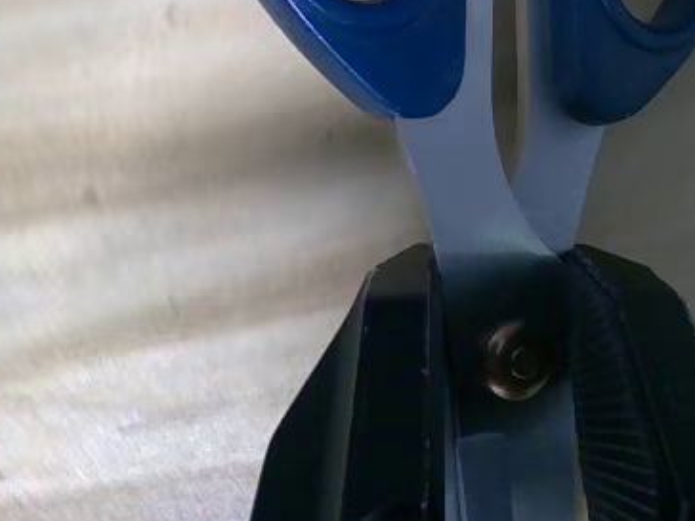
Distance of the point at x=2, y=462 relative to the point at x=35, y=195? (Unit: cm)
They're about 4.0 centimetres apart.
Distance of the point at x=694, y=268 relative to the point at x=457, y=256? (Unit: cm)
They're about 4.4 centimetres apart.
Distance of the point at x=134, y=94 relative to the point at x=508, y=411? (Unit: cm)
They're about 7.3 centimetres apart.
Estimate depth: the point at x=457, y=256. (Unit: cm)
It's about 8.9 centimetres away.
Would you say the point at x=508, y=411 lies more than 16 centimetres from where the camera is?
no
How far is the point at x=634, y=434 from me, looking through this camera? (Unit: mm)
About 65 millimetres from the camera.
